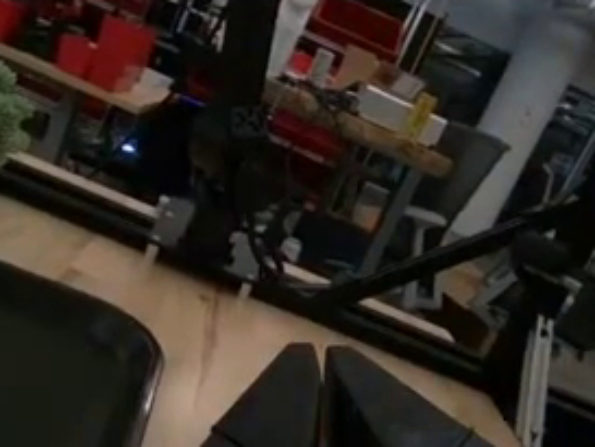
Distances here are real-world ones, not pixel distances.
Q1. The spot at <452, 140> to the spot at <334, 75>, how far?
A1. around 834 millimetres

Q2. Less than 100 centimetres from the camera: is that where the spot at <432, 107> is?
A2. no

